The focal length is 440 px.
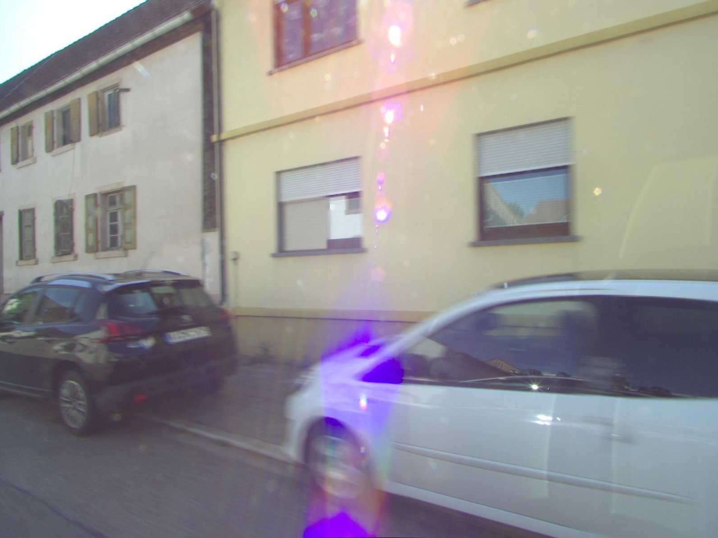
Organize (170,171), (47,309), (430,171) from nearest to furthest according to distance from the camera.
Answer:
(47,309), (430,171), (170,171)

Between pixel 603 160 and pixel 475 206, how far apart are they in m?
1.53

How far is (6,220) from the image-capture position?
13916 mm

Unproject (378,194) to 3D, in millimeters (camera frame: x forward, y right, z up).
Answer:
(6572, 302, 1065)

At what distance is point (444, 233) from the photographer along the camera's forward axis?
6010 mm

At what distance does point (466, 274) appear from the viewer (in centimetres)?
584

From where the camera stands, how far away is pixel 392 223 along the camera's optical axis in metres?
6.45

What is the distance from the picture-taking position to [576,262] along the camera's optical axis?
202 inches

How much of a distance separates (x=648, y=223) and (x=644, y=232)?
0.32 ft

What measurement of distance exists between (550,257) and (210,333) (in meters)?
4.05

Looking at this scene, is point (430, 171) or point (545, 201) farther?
point (430, 171)

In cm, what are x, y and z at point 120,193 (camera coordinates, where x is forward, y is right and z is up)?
(1078, -574, 176)

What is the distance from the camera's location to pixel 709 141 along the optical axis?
4.45 meters

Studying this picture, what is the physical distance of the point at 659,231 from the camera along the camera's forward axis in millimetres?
4684

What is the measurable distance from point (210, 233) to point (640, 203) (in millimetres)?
7171

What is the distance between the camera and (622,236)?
16.0ft

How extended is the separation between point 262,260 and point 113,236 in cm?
552

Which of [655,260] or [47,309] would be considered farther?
[47,309]

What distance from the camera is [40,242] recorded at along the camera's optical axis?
12.6 metres

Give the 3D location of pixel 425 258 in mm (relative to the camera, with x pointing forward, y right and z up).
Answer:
(6164, 935, 136)

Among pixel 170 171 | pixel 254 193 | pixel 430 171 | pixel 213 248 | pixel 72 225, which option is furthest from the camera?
pixel 72 225

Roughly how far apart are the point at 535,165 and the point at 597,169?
0.72 meters

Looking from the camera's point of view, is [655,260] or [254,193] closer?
[655,260]
